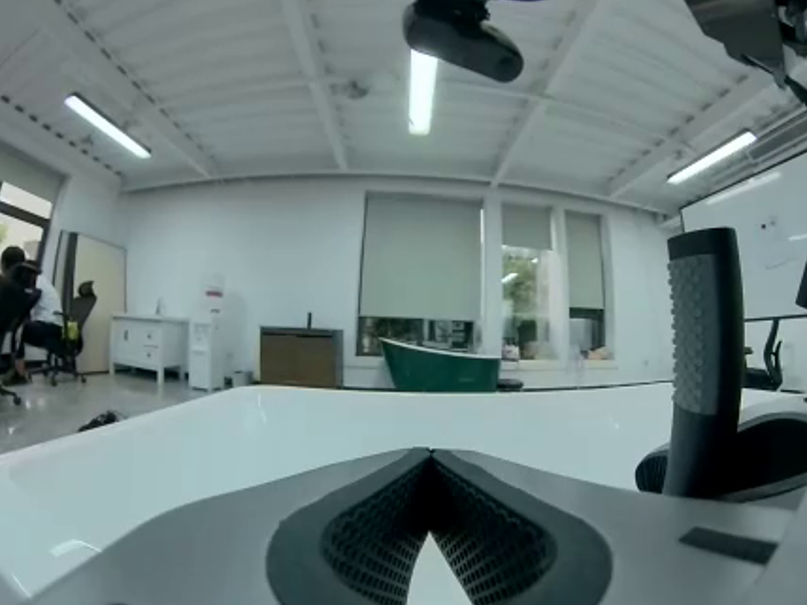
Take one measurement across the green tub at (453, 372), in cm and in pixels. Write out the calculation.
Actual size ≈ 113.8 cm
Edges: (385, 363), (498, 383)
Size in the image = √((498 − 385)² + (383 − 363)²) = 115 px
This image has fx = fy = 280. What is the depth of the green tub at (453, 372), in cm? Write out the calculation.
Distance from the camera = focal length × actual size ÷ size in the image = 280 × 113.8 ÷ 115 = 277.1 cm
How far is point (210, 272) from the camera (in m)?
3.095
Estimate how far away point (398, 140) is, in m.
2.918
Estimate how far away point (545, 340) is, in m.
3.620
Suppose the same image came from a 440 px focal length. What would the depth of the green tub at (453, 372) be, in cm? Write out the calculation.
Distance from the camera = focal length × actual size ÷ size in the image = 440 × 113.8 ÷ 115 = 435.4 cm
